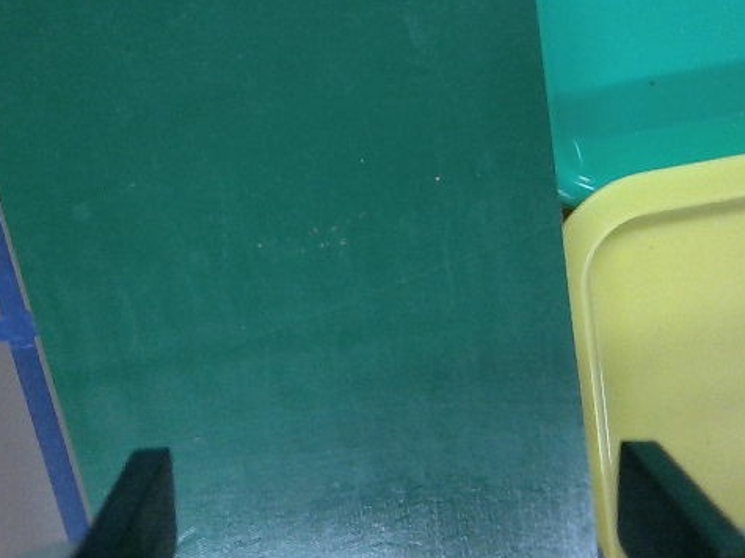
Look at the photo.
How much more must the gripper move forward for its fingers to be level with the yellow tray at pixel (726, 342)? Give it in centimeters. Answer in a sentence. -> To be level with the yellow tray at pixel (726, 342), the gripper must still advance 12.5 centimeters.
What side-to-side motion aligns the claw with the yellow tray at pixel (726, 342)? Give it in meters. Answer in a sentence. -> The left-right offset of the yellow tray at pixel (726, 342) with respect to the end effector is 0.140 meters right.
